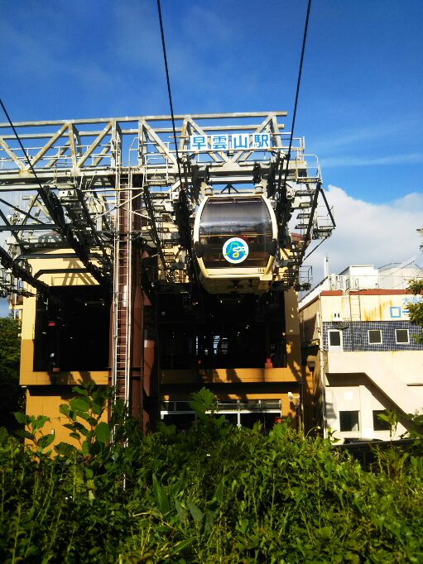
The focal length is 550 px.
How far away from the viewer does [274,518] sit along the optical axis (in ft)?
14.6

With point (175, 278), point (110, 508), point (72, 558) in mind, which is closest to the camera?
point (72, 558)

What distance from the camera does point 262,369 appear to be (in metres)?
27.9

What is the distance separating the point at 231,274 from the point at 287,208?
10.9 feet

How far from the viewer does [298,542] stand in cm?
374

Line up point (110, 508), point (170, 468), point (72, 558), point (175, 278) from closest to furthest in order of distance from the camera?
point (72, 558) → point (110, 508) → point (170, 468) → point (175, 278)

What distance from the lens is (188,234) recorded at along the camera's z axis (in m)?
18.3

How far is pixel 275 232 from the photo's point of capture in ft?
52.1

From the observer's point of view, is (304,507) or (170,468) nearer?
(304,507)

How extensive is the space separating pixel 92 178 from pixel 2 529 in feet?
54.0

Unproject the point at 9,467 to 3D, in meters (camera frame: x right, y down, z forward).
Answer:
(-1.37, 1.26, 3.73)

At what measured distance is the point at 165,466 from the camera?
17.6ft

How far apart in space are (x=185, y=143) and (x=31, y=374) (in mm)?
15177

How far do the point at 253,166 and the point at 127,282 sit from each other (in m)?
5.50

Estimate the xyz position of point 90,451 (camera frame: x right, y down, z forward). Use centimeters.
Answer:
(-103, 144, 470)

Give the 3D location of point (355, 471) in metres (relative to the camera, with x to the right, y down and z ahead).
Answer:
(1.21, 1.59, 4.62)

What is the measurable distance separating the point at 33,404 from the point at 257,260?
55.8ft

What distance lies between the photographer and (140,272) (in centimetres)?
1947

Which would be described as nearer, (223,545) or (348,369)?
(223,545)

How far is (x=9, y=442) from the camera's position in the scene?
4195mm

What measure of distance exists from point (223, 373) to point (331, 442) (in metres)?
22.5

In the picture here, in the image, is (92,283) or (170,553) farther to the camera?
(92,283)

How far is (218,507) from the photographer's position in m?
4.36
